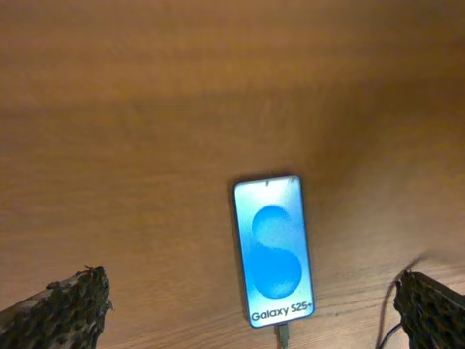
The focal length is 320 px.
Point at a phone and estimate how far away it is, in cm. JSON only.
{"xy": [267, 198], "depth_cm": 33.7}
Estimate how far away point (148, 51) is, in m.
0.317
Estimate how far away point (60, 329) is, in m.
0.077
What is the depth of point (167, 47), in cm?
32.2
